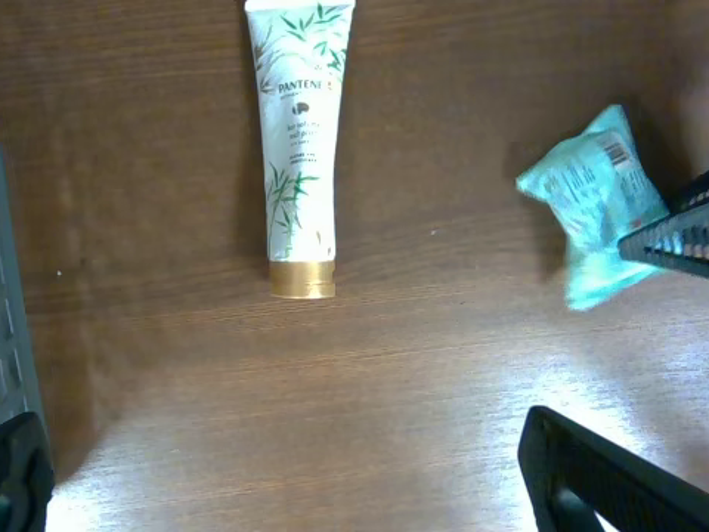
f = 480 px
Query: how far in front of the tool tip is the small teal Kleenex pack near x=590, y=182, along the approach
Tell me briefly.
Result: 25.8 cm.
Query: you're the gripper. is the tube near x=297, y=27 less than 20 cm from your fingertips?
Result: no
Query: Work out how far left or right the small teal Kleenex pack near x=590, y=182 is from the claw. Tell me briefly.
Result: Probably 21.3 cm right.
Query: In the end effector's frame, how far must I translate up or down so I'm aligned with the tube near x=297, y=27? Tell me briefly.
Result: You'd move 7.6 cm up.
